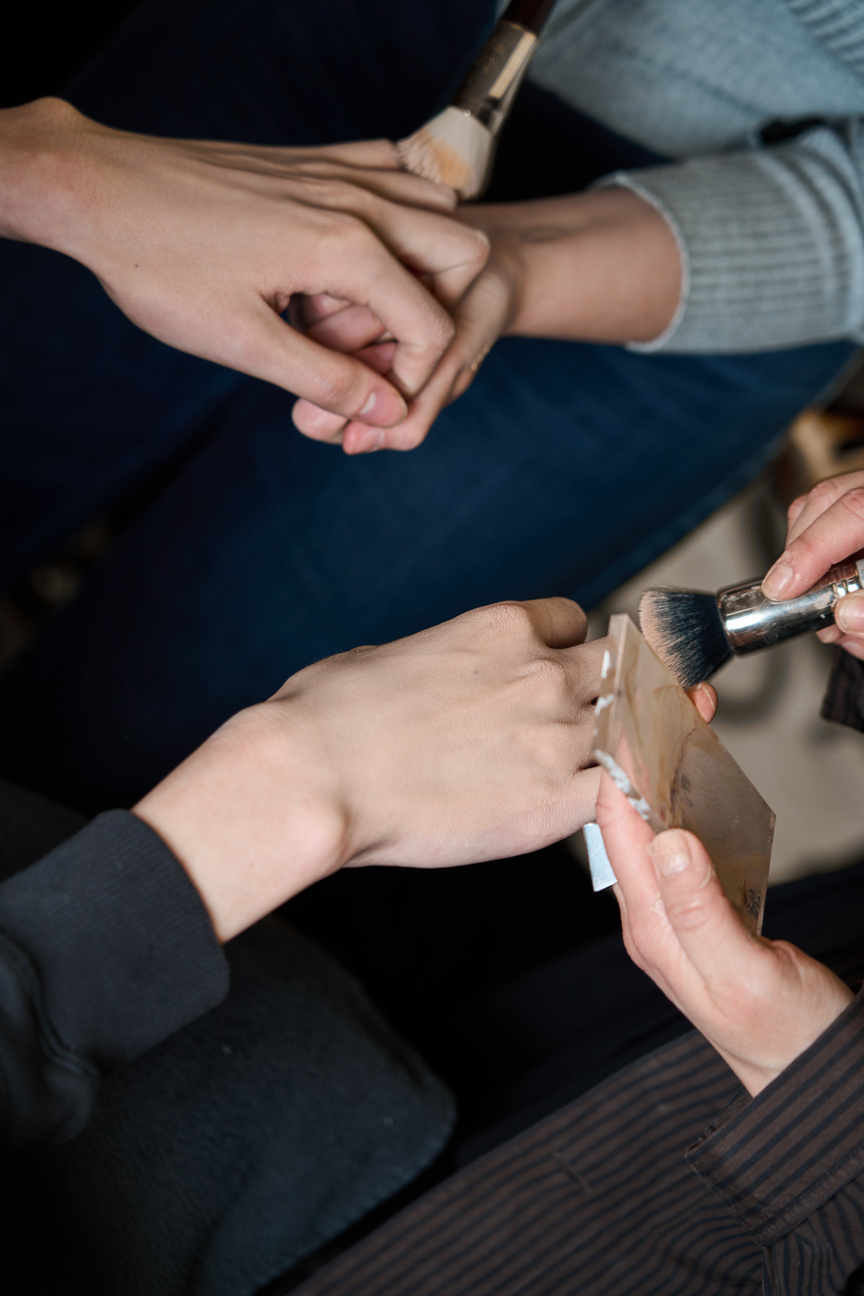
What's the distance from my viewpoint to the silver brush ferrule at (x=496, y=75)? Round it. It's 36 cm away.
